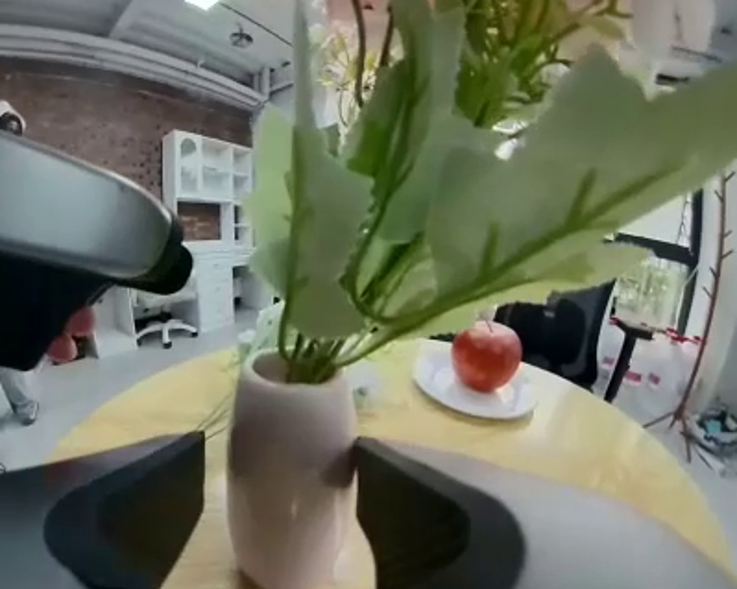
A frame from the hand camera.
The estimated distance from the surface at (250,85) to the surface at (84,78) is 187 cm.
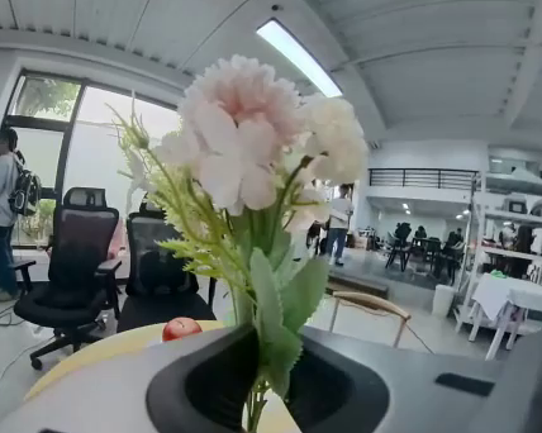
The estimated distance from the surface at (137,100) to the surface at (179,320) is 313 cm.
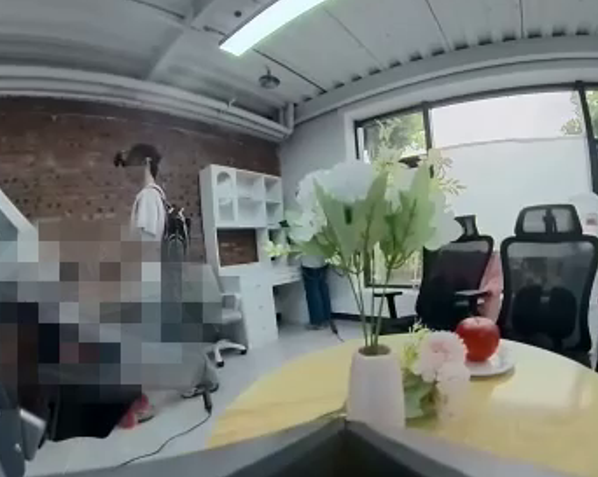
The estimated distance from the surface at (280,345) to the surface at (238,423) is 246 cm.
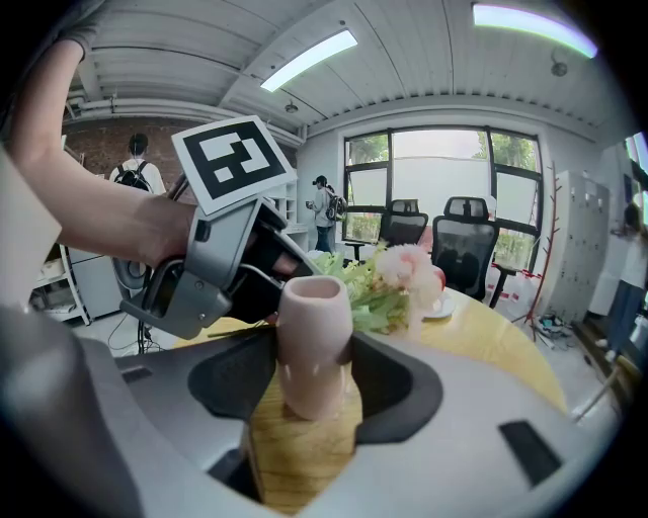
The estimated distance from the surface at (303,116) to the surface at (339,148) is 96 cm.
